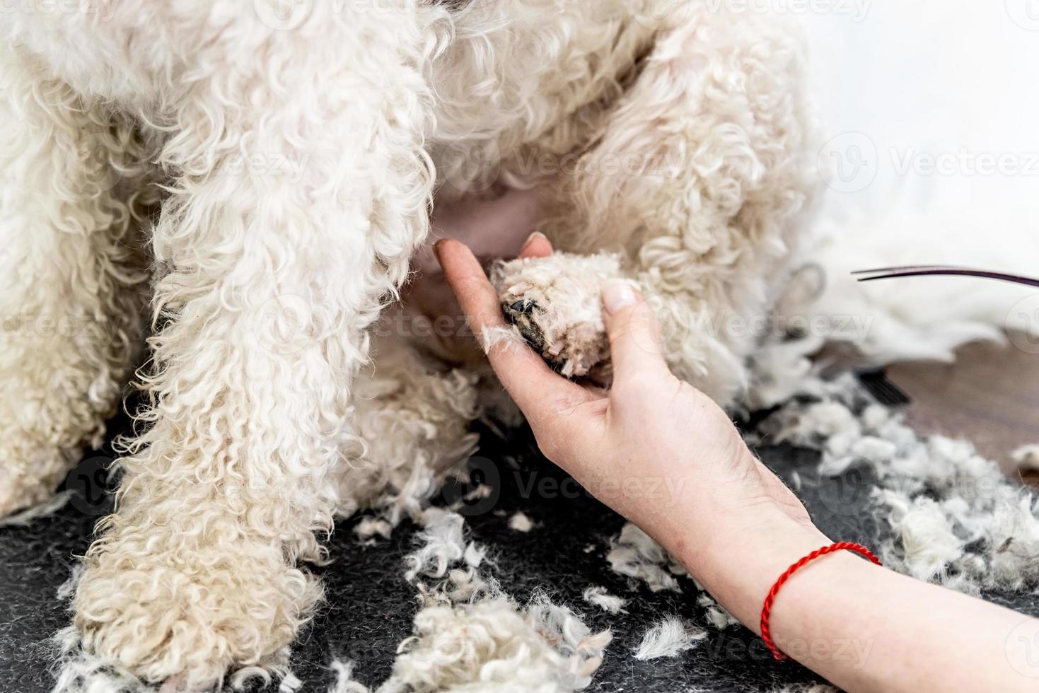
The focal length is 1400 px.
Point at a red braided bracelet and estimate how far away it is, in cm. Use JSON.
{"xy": [792, 571], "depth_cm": 55.4}
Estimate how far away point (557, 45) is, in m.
0.667
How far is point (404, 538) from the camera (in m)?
0.672
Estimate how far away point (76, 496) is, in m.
0.679
